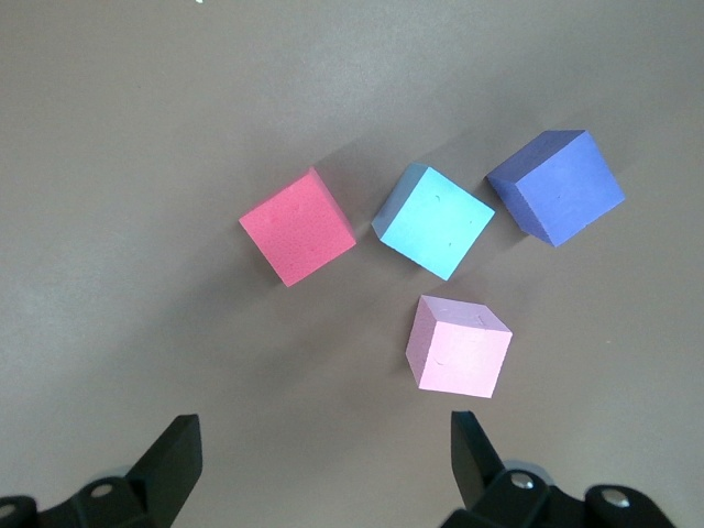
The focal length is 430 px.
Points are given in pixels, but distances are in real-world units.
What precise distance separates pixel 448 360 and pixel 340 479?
0.193 metres

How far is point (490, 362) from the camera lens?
335 millimetres

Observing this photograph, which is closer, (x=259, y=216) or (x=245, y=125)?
(x=259, y=216)

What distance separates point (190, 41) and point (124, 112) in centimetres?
7.3

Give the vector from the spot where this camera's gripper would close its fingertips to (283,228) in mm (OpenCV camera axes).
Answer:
(-39, -86, 131)

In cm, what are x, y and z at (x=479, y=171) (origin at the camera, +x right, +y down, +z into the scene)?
(10.2, -7.8, 34.9)

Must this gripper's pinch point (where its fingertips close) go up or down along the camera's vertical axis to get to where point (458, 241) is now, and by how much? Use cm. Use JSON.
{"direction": "up", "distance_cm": 7.7}

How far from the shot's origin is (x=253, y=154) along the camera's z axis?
333 mm

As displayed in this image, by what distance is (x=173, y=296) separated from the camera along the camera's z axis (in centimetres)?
36.2

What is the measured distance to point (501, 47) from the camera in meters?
0.322

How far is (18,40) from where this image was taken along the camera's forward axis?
0.982 feet

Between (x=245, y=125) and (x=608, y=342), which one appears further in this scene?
(x=608, y=342)

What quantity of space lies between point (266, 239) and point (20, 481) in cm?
35.8

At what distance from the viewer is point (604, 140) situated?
0.348 metres

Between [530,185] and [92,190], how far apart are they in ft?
1.083

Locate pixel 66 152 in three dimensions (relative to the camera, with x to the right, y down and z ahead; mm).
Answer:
(-220, -87, 323)

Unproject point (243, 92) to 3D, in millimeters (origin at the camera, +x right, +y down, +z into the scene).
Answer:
(-84, -130, 319)

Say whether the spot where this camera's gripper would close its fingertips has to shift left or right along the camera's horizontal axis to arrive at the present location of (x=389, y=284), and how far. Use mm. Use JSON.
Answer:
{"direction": "right", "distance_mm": 42}

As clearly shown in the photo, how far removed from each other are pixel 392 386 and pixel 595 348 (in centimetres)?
19.9

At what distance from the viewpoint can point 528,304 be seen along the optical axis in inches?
15.24

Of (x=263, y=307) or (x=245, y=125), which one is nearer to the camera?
(x=245, y=125)

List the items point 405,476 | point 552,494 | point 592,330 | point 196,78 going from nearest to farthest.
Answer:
1. point 552,494
2. point 196,78
3. point 592,330
4. point 405,476

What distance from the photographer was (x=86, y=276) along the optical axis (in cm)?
35.1

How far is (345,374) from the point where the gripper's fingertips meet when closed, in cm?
23.5

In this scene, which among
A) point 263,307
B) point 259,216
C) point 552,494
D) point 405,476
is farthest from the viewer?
point 405,476

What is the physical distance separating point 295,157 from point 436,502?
1.238ft

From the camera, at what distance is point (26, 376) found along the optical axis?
1.226 feet
